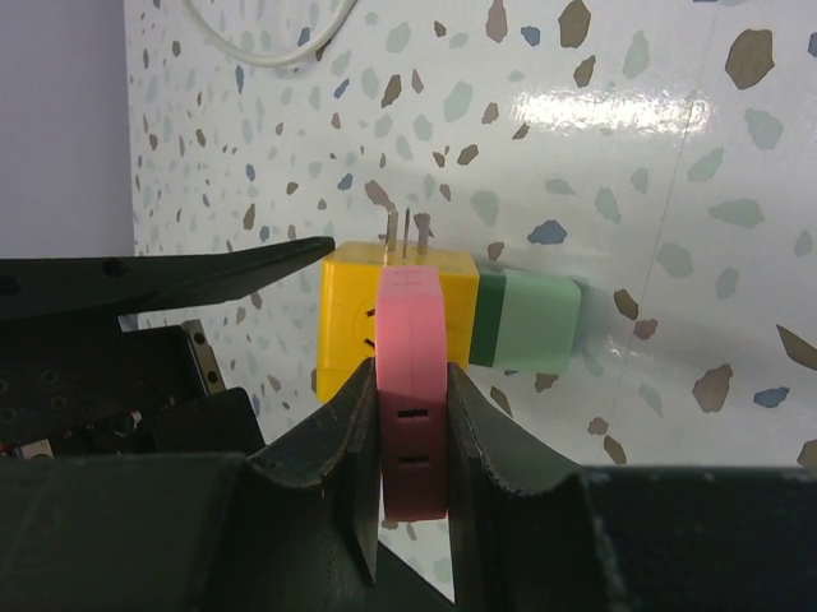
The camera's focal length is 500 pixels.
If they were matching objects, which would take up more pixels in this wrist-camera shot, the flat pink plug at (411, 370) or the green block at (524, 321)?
the flat pink plug
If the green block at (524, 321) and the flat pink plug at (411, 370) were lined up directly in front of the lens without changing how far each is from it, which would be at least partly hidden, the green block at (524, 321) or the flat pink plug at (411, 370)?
the green block
